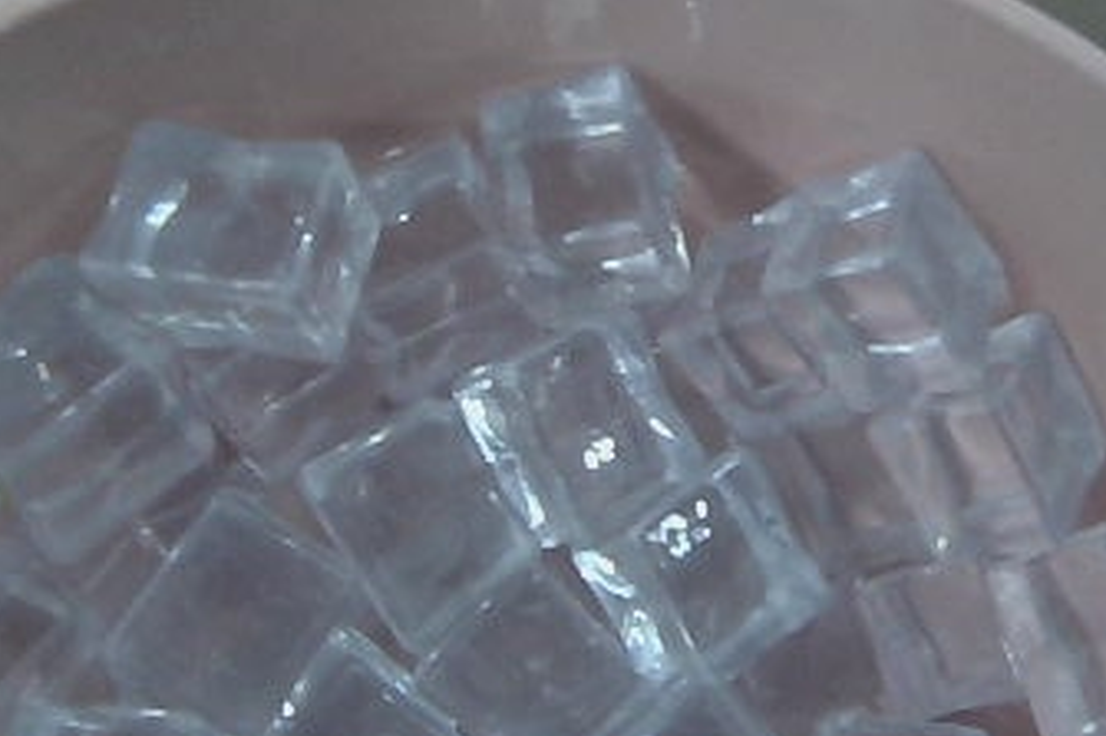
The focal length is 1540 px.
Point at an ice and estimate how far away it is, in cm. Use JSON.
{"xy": [232, 242], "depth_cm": 17.1}
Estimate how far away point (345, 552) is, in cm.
18.2
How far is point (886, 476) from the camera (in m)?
0.195
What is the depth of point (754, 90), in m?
0.187
